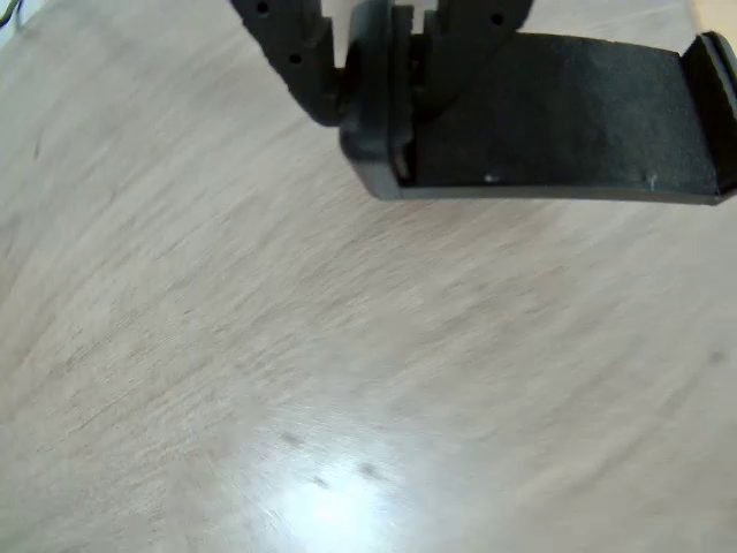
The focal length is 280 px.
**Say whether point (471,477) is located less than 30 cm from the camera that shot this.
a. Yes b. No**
a.

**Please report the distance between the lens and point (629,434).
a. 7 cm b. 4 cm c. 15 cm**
c.

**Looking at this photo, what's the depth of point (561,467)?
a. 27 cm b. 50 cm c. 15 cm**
c.

